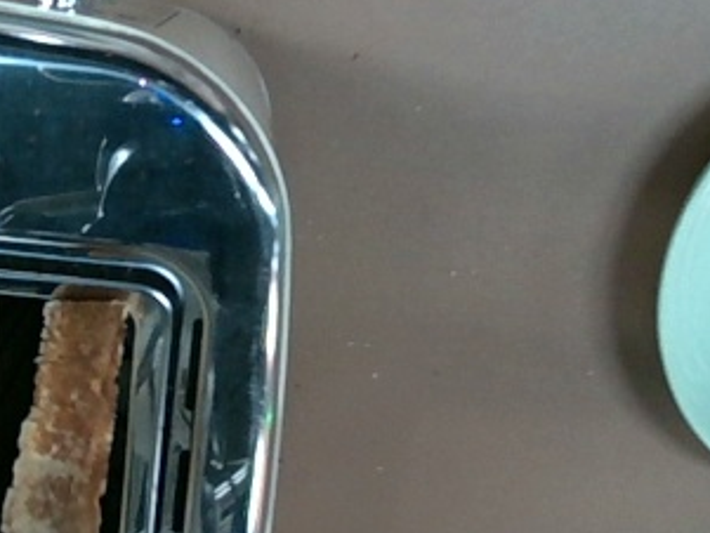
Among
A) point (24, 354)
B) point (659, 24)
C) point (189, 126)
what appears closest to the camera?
point (189, 126)

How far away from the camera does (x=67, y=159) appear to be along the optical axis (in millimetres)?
169

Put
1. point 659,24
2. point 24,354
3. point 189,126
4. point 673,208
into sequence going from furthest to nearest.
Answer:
point 673,208 → point 659,24 → point 24,354 → point 189,126

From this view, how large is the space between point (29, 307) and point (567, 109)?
0.248 meters

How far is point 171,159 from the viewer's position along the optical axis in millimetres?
172

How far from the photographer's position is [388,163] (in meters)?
0.368

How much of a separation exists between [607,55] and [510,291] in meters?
0.101

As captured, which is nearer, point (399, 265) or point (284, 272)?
point (284, 272)

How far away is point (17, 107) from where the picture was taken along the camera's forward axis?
16.4cm

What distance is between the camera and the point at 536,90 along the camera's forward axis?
0.367 m

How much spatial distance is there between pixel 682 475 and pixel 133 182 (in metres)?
0.338

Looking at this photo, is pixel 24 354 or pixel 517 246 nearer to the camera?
pixel 24 354

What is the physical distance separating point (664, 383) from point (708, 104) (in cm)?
12.0

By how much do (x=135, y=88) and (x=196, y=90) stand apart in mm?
12

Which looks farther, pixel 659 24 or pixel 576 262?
pixel 576 262

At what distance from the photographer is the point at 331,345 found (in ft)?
1.274

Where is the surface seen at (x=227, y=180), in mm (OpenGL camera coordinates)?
(-25, 17, -175)

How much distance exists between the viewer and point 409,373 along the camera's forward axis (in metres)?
0.397

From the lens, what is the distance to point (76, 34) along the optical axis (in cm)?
16.7

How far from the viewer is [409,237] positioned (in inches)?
14.89

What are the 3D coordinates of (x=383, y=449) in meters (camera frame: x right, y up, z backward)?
(0.012, -0.080, -0.407)

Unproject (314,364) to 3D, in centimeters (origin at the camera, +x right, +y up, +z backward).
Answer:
(-1.8, -4.1, -39.0)

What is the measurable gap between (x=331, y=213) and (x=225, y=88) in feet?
0.625
